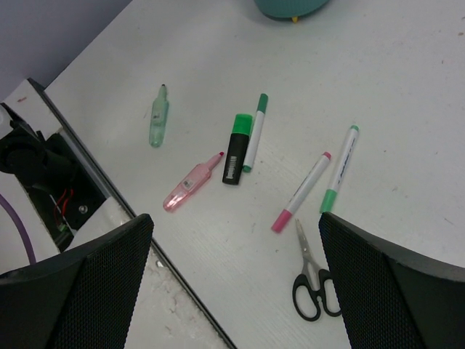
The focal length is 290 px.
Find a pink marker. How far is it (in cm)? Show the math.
Position in the image: (192, 182)
Edge pixels: (165, 209), (222, 152)
Size in the image = √((222 − 165)² + (209 − 152)²) = 81 px
Actual size ≈ 11.8 cm
Distance from the camera = focal length × actual size / size in the image = 290 × 11.8 / 81 = 42.2 cm
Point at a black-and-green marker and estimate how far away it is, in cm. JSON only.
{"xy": [237, 148], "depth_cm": 40.4}
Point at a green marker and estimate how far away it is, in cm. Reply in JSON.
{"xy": [157, 116], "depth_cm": 46.9}
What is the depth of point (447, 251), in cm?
30.4
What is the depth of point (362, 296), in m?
0.099
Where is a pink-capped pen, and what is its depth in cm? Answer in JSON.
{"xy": [302, 191], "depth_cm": 36.4}
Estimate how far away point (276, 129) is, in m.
0.410
